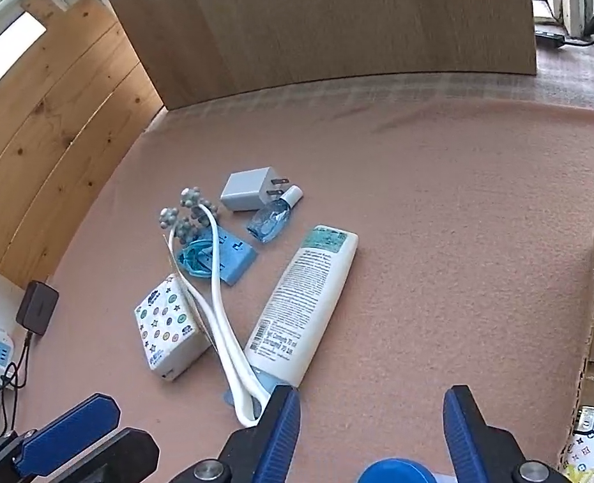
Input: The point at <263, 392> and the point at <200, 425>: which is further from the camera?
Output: Between the point at <263, 392> and the point at <200, 425>, the greater distance from the camera belongs to the point at <200, 425>.
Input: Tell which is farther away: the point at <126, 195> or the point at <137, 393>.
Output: In terms of distance to the camera, between the point at <126, 195> and the point at <137, 393> the larger belongs to the point at <126, 195>.
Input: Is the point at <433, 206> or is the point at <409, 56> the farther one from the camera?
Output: Of the two, the point at <433, 206> and the point at <409, 56>, the farther is the point at <409, 56>.
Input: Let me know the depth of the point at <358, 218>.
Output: In camera coordinates, the point at <358, 218> has a depth of 30.2 cm.
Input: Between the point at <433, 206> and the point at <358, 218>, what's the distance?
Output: The 3D distance between the point at <433, 206> and the point at <358, 218> comes to 5.8 cm.
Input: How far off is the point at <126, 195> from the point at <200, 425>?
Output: The actual distance between the point at <200, 425> and the point at <126, 195> is close to 36.4 cm.
